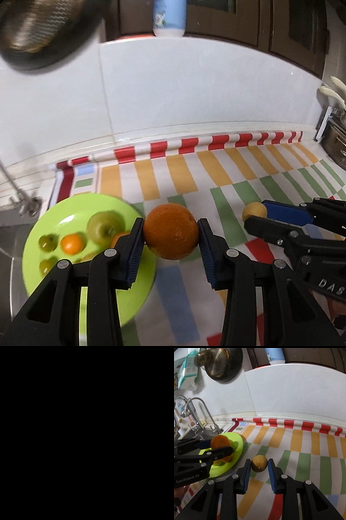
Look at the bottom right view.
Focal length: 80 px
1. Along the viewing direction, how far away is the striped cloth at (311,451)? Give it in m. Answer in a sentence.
The striped cloth at (311,451) sits 0.211 metres from the camera.
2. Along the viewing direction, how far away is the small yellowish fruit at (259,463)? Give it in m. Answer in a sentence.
The small yellowish fruit at (259,463) sits 0.108 metres from the camera.
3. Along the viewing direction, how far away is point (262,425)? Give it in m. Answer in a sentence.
Point (262,425) sits 0.372 metres from the camera.
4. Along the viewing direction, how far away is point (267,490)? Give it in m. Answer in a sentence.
Point (267,490) sits 0.156 metres from the camera.
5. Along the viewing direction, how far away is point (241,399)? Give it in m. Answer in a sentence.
Point (241,399) sits 0.352 metres from the camera.
